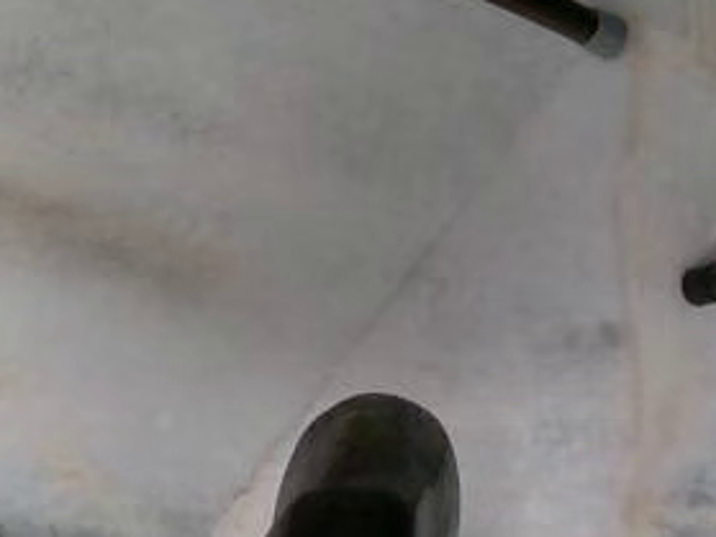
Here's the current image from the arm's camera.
How far away from the viewer does the point at (350, 201) sit in cm? 66.7
How far away does the point at (106, 73) sit from the point where this was shot in cm? 69.7
What's the camera's distance to the point at (155, 299) in cm? 67.0
